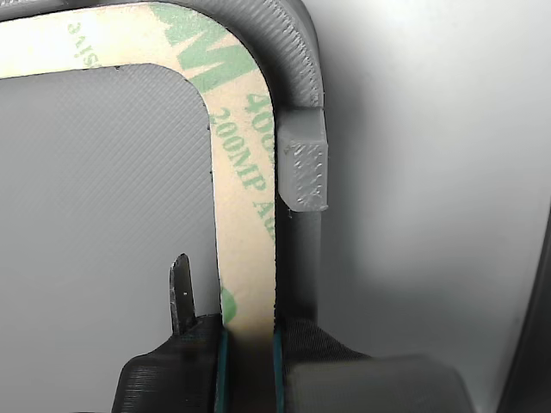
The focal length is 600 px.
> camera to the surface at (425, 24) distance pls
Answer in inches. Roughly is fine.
6 in.
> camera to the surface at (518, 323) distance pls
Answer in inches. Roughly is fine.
8 in.
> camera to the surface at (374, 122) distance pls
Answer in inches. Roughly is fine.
6 in.
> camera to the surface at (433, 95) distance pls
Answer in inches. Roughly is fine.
6 in.
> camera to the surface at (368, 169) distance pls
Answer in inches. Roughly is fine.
7 in.
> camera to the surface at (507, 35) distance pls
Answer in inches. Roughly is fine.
6 in.
